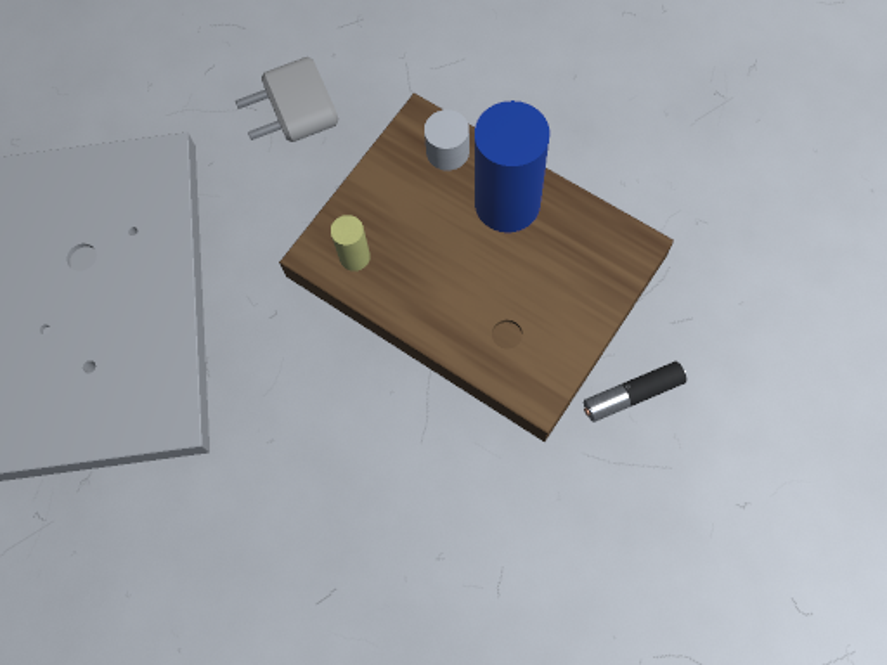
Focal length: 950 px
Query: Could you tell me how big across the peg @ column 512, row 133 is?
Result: 0.029 m
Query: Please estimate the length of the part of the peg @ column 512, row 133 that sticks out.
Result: 0.058 m
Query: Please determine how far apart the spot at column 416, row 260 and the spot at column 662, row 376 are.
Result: 0.117 m
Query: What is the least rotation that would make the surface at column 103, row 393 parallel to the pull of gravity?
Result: 90°
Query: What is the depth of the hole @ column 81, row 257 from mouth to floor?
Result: 0.003 m
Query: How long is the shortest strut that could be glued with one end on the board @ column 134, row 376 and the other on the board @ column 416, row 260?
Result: 0.039 m
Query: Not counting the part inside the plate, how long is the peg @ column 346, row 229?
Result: 0.027 m
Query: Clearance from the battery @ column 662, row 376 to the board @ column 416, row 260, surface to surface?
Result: 0.004 m
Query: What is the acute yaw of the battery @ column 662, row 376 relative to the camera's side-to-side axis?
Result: 23°
